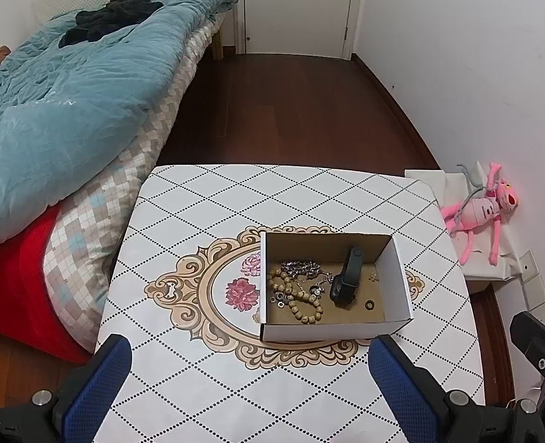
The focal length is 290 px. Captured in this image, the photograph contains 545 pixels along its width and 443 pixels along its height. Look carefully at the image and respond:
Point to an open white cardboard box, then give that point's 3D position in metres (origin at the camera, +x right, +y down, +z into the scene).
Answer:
(399, 283), at (0.160, 0.074, 0.332)

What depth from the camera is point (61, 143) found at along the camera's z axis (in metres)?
0.367

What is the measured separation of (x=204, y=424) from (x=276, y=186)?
1.259 ft

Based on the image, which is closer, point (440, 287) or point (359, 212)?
point (440, 287)

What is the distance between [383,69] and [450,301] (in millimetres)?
1724

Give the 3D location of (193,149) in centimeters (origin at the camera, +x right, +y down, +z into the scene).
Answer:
(-34.8, -33.0, 124.4)

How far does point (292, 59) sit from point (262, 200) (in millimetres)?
1953

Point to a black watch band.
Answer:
(347,283)

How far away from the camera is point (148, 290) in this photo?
36.5cm

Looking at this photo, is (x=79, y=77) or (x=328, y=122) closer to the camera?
(x=79, y=77)

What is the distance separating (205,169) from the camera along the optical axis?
1.696ft

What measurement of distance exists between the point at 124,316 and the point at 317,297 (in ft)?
0.867

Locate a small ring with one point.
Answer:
(369, 305)

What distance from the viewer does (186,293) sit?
1.207 feet

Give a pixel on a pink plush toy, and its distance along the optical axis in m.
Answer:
[481, 210], 0.749 m

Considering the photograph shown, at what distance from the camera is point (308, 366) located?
0.319 meters

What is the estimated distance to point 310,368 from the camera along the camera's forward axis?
31.8 cm

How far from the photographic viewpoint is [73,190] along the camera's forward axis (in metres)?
0.407

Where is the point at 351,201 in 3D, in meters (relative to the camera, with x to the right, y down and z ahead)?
(0.138, -0.036, 0.489)

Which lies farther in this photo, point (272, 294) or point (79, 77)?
point (79, 77)

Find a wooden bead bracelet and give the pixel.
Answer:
[295, 295]

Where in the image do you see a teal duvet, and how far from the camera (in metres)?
[25,130], 0.333 metres

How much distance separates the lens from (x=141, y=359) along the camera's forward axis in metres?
0.305
